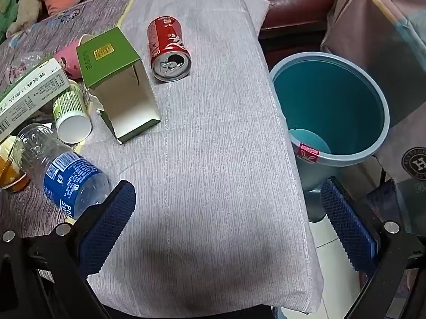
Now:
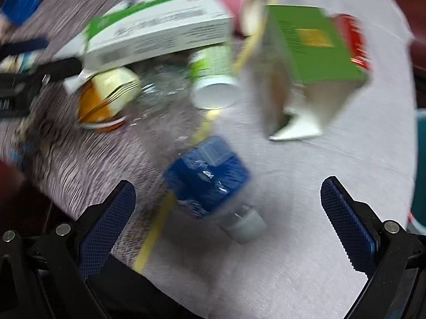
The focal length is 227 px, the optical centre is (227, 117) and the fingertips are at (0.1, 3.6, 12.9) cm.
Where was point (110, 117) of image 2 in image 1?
[17, 175]
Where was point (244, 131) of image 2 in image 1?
[103, 145]
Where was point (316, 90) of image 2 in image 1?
[105, 88]
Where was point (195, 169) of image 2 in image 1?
[53, 178]
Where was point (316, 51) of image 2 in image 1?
[101, 61]
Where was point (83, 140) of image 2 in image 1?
[10, 202]
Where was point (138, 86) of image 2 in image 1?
[22, 143]
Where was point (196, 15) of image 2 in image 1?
[41, 77]
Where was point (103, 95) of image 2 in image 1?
[5, 158]
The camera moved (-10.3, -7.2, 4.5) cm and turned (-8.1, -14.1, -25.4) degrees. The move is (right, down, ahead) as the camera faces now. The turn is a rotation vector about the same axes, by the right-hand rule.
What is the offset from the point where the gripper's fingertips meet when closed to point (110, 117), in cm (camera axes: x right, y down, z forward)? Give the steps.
Same point in image 1: (17, 175)
Lens distortion: too large to triangulate
Estimated depth ≈ 21.5 cm
Right of the camera ≈ -12.3 cm
Down from the camera ≈ 0.0 cm
From the fingertips = (right, down, depth) - fingertips = (-12.3, 0.0, 21.5) - (0.1, 3.6, 12.9) = (-12.4, -3.6, 8.6) cm
Between the fingers? no
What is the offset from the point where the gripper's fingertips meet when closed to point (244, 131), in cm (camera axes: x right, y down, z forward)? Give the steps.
Same point in image 1: (103, 145)
Lens distortion: too large to triangulate
Estimated depth ≈ 23.8 cm
Right of the camera = (x - centre x) × depth / focal length = (244 - 227) × 23.8 / 227 = 1.8 cm
Down from the camera = (y - centre y) × depth / focal length = (131 - 117) × 23.8 / 227 = 1.5 cm
From the fingertips = (right, down, depth) - fingertips = (1.8, 1.5, 23.8) - (0.1, 3.6, 12.9) = (1.7, -2.1, 10.9) cm
Between the fingers? no
